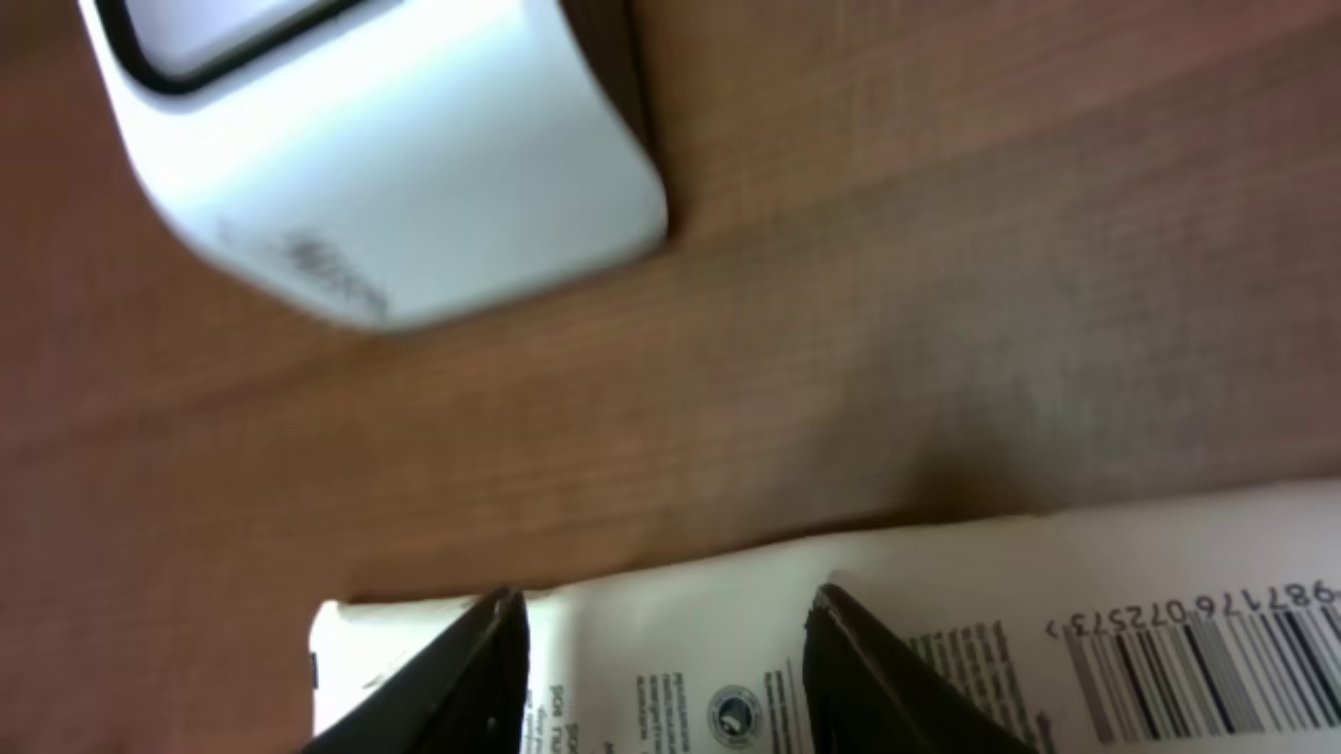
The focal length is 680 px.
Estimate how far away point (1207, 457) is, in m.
0.104
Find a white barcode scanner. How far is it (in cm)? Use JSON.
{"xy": [388, 145], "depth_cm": 11.9}
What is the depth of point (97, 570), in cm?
19.9
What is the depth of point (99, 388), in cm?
21.4
